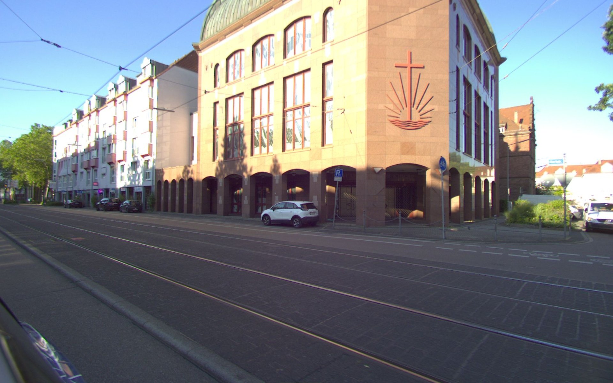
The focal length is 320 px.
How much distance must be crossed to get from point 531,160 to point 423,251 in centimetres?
6960

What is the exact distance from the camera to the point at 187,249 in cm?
1155

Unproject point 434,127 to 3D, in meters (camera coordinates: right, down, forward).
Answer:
(7.79, -3.61, 18.67)

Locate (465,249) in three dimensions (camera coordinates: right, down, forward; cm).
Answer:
(682, 240, 1323)

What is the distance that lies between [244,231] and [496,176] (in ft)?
89.3

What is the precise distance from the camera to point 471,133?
80.4ft

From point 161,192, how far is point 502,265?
34.9 meters

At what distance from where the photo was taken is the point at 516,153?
6375 cm

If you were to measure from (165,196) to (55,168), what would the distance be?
182 ft

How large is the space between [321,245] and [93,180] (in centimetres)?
5441

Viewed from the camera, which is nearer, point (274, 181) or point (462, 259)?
point (462, 259)

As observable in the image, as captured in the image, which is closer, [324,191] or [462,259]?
[462,259]

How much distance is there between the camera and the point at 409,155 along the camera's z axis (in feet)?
60.4

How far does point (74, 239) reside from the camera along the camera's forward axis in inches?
564

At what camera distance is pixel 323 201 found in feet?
68.7

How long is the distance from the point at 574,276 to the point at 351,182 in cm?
1670

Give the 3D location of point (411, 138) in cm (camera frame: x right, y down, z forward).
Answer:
(639, -295, 1852)

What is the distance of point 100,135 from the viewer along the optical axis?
171 feet

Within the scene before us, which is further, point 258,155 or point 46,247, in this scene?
point 258,155

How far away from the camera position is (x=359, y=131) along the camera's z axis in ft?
62.2

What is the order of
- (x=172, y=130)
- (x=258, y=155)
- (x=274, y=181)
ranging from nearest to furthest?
(x=274, y=181), (x=258, y=155), (x=172, y=130)

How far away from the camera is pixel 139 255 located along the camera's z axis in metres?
10.0

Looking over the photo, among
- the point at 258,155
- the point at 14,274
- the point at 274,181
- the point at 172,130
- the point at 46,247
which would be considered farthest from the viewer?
the point at 172,130
